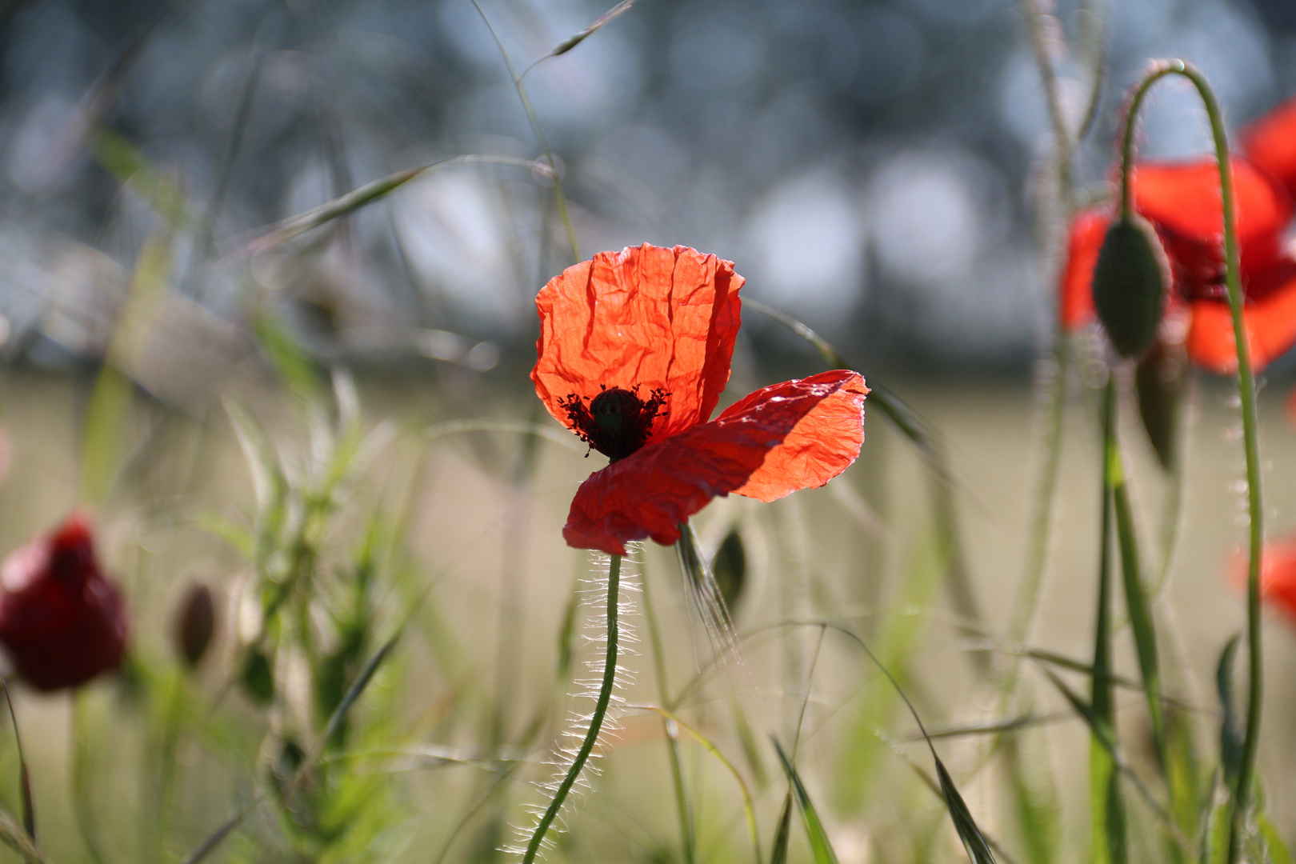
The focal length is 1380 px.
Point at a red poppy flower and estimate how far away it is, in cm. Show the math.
Location: (669, 397)
Edge pixels: (537, 295), (806, 487)
Span in the image = sqrt((806 - 537)^2 + (487 - 295)^2) = 330 px
Actual span ≈ 4.7 cm
Distance = focal length * actual span / span in the image = 1380 * 4.7 / 330 = 19.7 cm
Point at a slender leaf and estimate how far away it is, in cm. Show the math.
Location: (1229, 713)
Edge pixels: (1227, 642), (1230, 788)
Span in the image = sqrt((1230 - 1227)^2 + (788 - 642)^2) = 146 px
Actual span ≈ 2.1 cm
Distance = focal length * actual span / span in the image = 1380 * 2.1 / 146 = 19.8 cm
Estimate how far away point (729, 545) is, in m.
0.26
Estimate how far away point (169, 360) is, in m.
0.30
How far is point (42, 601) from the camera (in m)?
0.28
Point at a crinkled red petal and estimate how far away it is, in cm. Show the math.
Location: (713, 462)
Edge pixels: (562, 533), (863, 390)
Span in the image = sqrt((863 - 562)^2 + (533 - 390)^2) = 333 px
Actual span ≈ 4.3 cm
Distance = focal length * actual span / span in the image = 1380 * 4.3 / 333 = 17.8 cm
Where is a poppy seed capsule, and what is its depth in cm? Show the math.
Location: (1130, 286)
Edge pixels: (1130, 357), (1132, 217)
Span in the image = sqrt((1132 - 1130)^2 + (357 - 217)^2) = 140 px
Actual span ≈ 2.2 cm
Distance = focal length * actual span / span in the image = 1380 * 2.2 / 140 = 21.7 cm
